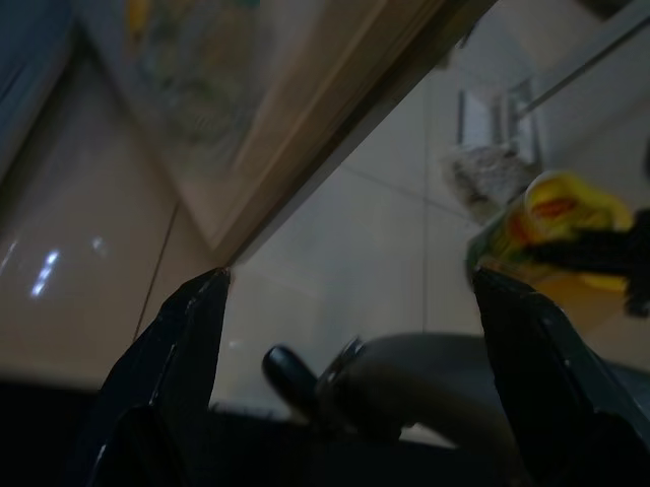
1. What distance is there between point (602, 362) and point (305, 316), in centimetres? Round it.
about 75 centimeters
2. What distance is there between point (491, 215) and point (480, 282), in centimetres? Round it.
about 112 centimeters
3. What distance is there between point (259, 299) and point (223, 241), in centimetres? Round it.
about 16 centimeters
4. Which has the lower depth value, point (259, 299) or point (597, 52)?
point (259, 299)
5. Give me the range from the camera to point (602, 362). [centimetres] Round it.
about 7 centimeters
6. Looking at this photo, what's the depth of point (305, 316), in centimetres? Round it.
about 81 centimeters
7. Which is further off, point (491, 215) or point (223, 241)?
point (491, 215)
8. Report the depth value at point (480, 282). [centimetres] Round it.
about 10 centimeters
